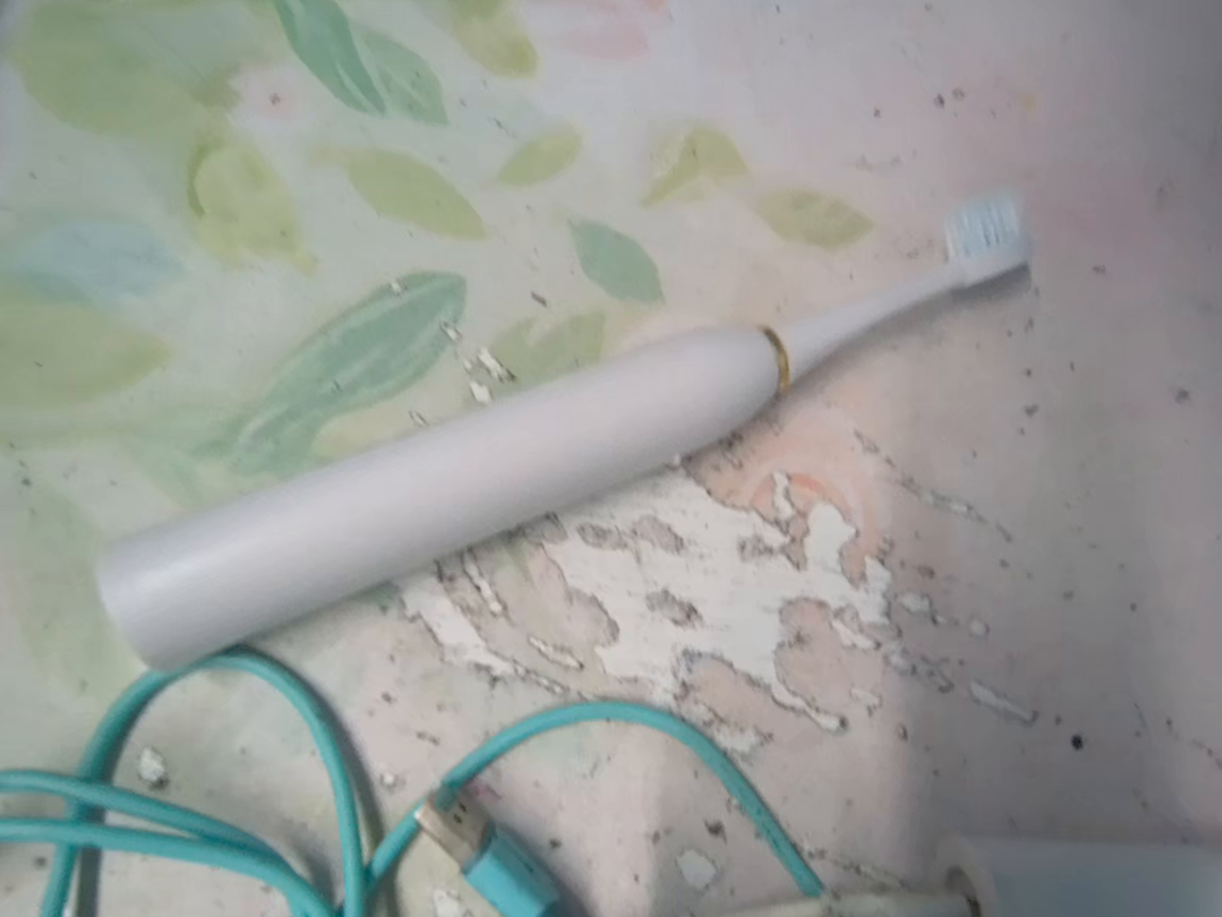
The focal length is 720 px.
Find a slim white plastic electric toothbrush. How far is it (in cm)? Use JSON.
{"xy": [226, 572], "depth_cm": 13.5}
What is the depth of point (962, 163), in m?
0.21
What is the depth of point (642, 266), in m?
0.18
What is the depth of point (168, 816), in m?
0.13
